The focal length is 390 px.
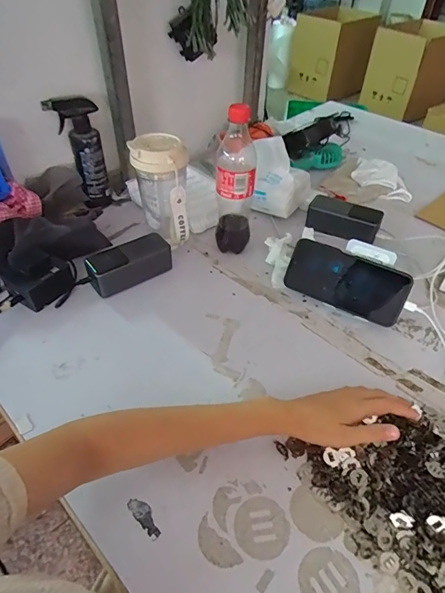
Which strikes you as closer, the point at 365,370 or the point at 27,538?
the point at 27,538

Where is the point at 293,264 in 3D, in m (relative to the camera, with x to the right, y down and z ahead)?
(0.111, -0.050, 0.603)

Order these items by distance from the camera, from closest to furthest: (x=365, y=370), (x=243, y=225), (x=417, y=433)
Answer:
(x=417, y=433), (x=365, y=370), (x=243, y=225)

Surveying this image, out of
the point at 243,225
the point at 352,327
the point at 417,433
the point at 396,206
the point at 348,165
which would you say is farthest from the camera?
the point at 348,165

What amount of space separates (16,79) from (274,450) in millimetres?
573

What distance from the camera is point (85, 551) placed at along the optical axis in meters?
0.379

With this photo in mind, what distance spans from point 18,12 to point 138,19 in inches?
12.37

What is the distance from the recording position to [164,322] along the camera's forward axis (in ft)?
1.850

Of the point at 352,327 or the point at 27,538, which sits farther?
the point at 352,327

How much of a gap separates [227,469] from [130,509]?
0.108m

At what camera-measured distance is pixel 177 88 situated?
824mm

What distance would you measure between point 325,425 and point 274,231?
0.416m

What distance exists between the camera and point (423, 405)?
47.9 centimetres

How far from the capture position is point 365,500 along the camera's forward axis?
397 mm

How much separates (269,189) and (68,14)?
1.314ft

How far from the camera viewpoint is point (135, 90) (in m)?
0.714

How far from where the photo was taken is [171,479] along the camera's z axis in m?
0.415

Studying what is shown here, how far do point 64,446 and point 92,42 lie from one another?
2.020 ft

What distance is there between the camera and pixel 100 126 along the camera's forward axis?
730mm

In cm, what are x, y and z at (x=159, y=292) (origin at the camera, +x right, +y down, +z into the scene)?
(-10.0, -0.6, 61.1)

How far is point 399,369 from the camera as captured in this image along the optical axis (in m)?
0.523

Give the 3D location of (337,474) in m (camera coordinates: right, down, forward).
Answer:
(0.124, 0.192, 0.417)

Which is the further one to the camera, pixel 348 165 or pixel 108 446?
pixel 348 165
